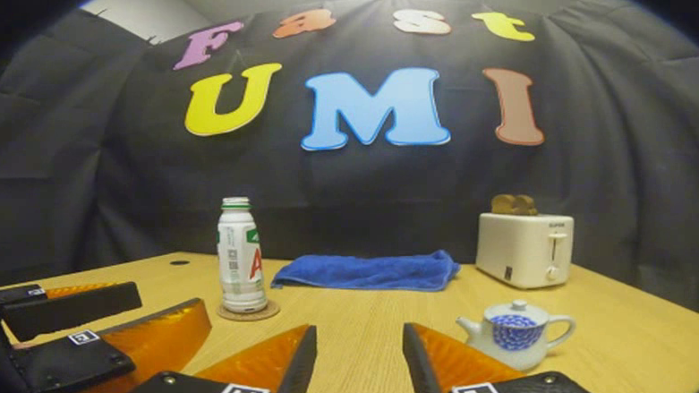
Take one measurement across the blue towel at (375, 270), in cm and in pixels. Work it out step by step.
Real span ~ 37.1 cm
Edge pixels: (279, 270), (458, 270)
Span in the image = 458 - 279 = 179 px
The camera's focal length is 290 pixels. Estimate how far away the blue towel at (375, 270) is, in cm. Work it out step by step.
Distance = focal length * real span / span in the image = 290 * 37.1 / 179 = 60.1 cm
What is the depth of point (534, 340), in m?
0.18
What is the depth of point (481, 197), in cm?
63.9
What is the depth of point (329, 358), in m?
0.26
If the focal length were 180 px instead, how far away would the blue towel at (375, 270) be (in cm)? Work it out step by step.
Distance = focal length * real span / span in the image = 180 * 37.1 / 179 = 37.3 cm
